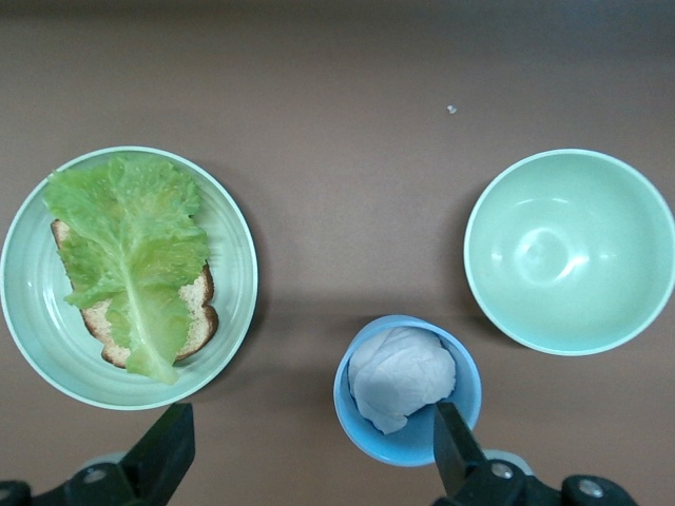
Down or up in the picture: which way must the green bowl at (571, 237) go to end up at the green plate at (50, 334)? down
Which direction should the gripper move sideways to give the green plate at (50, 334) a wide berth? right
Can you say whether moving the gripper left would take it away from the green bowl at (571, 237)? Yes.
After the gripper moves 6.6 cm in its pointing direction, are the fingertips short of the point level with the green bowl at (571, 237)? Yes.
